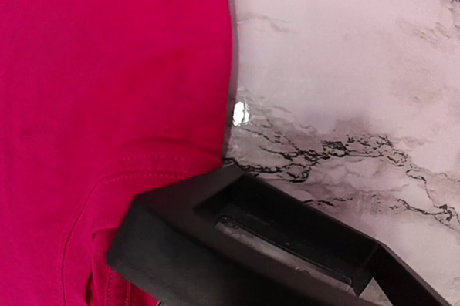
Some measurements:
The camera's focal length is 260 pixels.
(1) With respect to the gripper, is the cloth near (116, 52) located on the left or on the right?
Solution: That's left.
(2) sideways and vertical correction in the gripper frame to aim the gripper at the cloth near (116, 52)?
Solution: It's 5.9 centimetres left and 8.3 centimetres up.
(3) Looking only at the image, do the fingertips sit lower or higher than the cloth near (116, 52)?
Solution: The fingertips are lower in the image.
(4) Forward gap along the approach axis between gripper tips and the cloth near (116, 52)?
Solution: Approximately 4.7 centimetres.
